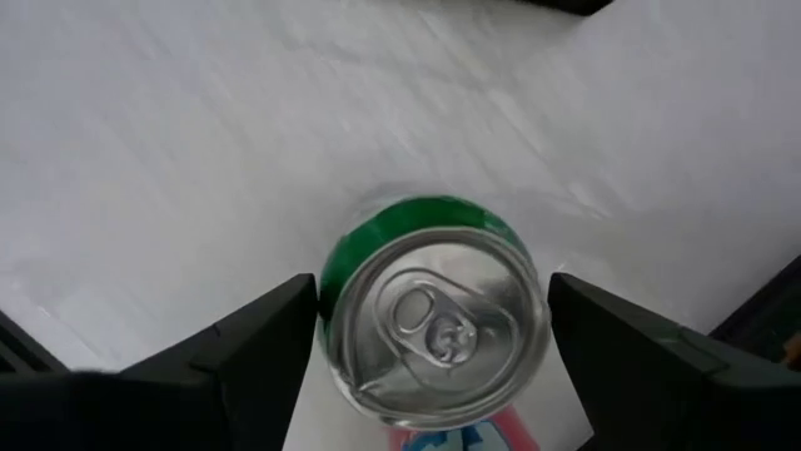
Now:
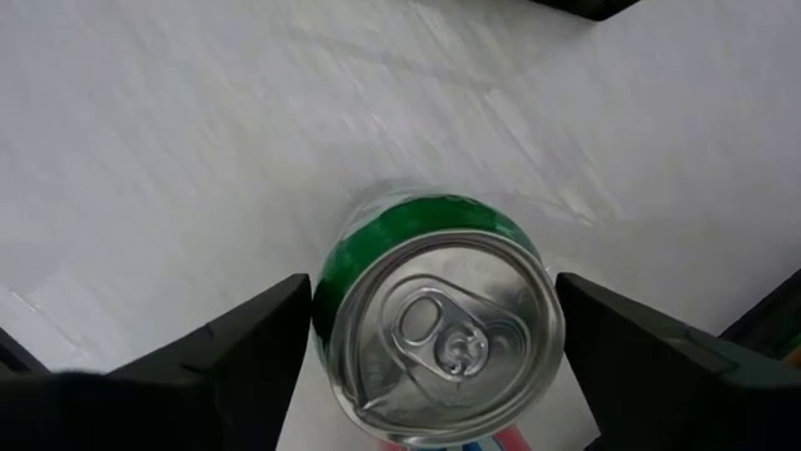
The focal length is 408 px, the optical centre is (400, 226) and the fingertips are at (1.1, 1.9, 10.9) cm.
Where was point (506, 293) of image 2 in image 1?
[493, 287]
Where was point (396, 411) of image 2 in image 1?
[389, 393]
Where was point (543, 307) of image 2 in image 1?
[529, 301]
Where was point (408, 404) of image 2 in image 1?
[401, 388]
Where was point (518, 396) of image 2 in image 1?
[507, 384]
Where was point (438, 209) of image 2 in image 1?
[431, 209]
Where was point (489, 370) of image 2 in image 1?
[479, 358]
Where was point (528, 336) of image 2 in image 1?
[516, 327]
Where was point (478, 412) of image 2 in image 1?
[469, 398]
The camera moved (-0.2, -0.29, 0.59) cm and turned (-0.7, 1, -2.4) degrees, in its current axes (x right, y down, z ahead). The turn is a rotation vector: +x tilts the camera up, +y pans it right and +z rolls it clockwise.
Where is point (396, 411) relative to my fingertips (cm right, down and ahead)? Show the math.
Same point in image 1: (389, 393)
Lens distortion: small
Corrected for the turn = (389, 393) rotated by (0.7, -1, 2.4) degrees = (375, 387)
Parallax in y = 387 - 411 = -24 px
Pixels from centre = 387 - 226 = 161 px
Depth = (focal length * move down - pixels from centre * move ahead) / parallax = (408 * (-0.29) - 161 * 0.59) / (-24) = (-118.32 - 94.99) / (-24) = -213.31 / (-24) = 8.9 cm
Right of the camera = (x - centre x) * depth / focal length = (396 - 400) * 8.9 / 408 = -0.1 cm
Down from the camera = (y - centre y) * depth / focal length = (411 - 226) * 8.9 / 408 = 4.0 cm
From the fingertips = (right, down, depth) - fingertips = (-0.1, 4.0, 8.9) - (1.1, 1.9, 10.9) = (-1.2, 2.1, -2.0) cm
Between the fingers? maybe
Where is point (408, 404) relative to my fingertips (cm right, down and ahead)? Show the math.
Same point in image 1: (401, 388)
Lens distortion: small
Corrected for the turn = (401, 388) rotated by (0.7, -1, 2.4) degrees = (387, 382)
Parallax in y = 382 - 404 = -22 px
Pixels from centre = 382 - 226 = 156 px
Depth = (focal length * move down - pixels from centre * move ahead) / parallax = (408 * (-0.29) - 156 * 0.59) / (-22) = (-118.32 - 92.04) / (-22) = -210.36 / (-22) = 9.6 cm
Right of the camera = (x - centre x) * depth / focal length = (408 - 400) * 9.6 / 408 = 0.2 cm
Down from the camera = (y - centre y) * depth / focal length = (404 - 226) * 9.6 / 408 = 4.2 cm
From the fingertips = (right, down, depth) - fingertips = (0.2, 4.2, 9.6) - (1.1, 1.9, 10.9) = (-0.9, 2.3, -1.3) cm
Between the fingers? maybe
